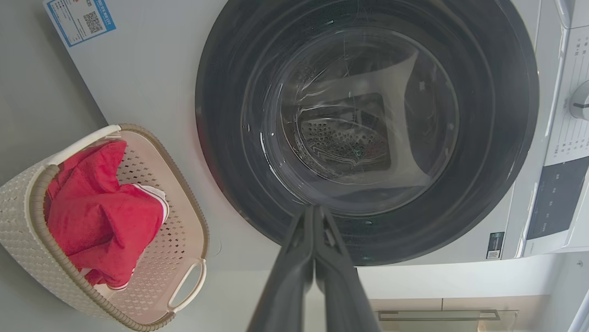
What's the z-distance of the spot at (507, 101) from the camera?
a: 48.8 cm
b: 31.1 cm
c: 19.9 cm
b
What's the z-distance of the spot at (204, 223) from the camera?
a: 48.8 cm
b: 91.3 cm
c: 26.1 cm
a
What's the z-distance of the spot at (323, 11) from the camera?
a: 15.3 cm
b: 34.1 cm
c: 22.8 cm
b
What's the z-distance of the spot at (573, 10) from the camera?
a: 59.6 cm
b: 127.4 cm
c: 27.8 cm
c
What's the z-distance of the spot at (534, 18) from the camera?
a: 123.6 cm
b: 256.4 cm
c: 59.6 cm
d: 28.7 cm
d
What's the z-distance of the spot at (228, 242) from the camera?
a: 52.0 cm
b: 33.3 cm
a
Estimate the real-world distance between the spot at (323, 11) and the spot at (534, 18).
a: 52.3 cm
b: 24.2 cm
b
